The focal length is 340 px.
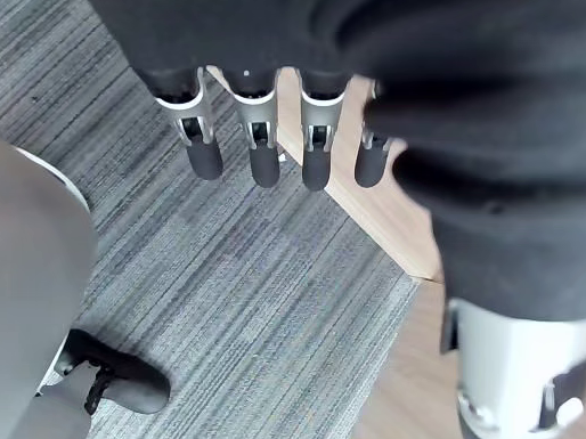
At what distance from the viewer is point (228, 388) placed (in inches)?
23.33

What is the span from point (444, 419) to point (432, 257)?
0.965 ft

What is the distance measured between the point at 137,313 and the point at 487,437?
0.571 m

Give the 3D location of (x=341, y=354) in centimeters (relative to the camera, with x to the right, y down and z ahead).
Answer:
(9.7, 26.7, 66.8)

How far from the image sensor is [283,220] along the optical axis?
629 millimetres

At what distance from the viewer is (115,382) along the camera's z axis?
511mm

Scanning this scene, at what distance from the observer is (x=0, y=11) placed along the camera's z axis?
19.63 inches

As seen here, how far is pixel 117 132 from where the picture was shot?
1.778ft

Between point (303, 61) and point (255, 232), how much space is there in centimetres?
55.3

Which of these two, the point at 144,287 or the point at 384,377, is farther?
the point at 384,377

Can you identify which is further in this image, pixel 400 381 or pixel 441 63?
pixel 400 381

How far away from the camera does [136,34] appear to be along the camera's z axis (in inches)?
2.54

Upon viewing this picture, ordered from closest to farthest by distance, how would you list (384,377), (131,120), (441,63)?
(441,63) < (131,120) < (384,377)

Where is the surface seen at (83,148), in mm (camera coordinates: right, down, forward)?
(-302, -101, 527)

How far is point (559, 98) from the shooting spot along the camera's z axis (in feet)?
0.107

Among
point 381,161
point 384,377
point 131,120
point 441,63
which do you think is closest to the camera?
point 441,63

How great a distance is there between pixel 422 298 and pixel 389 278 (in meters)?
0.079

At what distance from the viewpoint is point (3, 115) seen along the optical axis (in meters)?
0.497

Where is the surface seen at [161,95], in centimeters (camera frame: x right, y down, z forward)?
(-3.9, -3.6, 10.7)

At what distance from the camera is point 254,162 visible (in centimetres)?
15.4

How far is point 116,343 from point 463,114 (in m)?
0.610

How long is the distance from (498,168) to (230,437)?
68.8cm

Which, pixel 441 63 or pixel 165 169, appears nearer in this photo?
pixel 441 63
